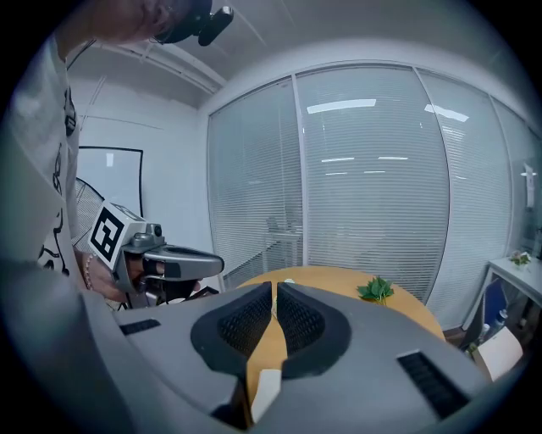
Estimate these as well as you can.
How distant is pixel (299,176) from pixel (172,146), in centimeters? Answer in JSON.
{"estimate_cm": 162}
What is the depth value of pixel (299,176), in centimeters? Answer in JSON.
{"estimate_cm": 97}
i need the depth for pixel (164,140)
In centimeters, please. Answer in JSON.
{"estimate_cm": 116}
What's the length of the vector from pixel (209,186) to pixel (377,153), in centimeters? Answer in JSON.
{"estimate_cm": 170}
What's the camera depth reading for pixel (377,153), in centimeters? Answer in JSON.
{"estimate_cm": 68}
